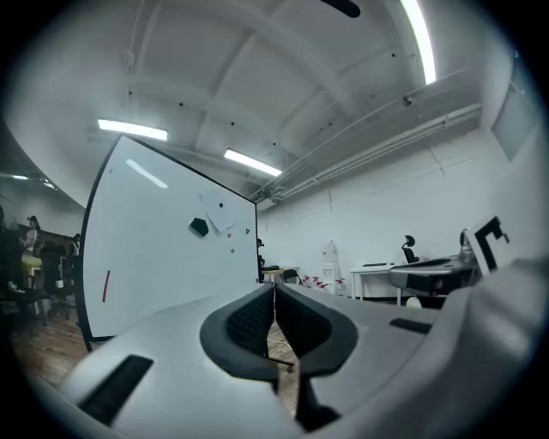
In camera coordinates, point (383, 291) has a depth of 76 in.
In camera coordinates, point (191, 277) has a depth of 24 in.
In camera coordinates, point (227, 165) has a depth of 124 in.
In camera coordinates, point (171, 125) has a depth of 77 in.
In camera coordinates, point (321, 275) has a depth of 119 in.
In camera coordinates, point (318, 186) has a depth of 137 in.
